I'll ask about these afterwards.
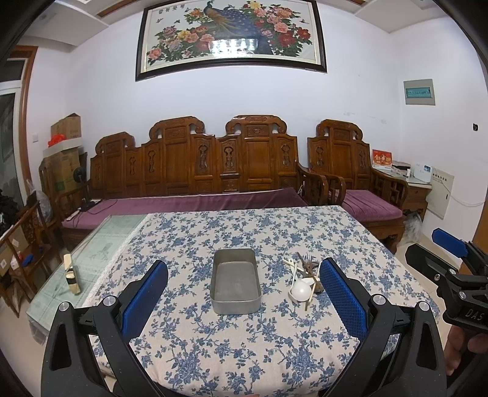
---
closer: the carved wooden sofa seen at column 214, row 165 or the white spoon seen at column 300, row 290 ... the white spoon
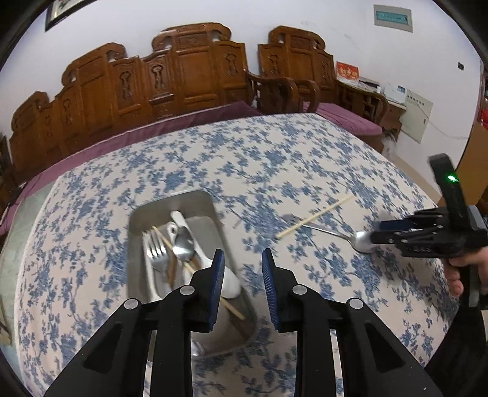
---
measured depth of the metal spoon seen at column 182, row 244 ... 22.9 centimeters
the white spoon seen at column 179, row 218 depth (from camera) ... 26.2 centimeters
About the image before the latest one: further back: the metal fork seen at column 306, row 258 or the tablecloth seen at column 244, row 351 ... the metal fork
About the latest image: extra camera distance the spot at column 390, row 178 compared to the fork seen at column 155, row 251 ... 13.0 centimeters
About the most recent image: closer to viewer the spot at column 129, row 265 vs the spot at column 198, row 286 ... the spot at column 198, row 286
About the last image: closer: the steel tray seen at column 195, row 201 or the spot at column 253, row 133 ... the steel tray seen at column 195, row 201
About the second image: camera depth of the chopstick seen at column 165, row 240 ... 25.6 centimeters
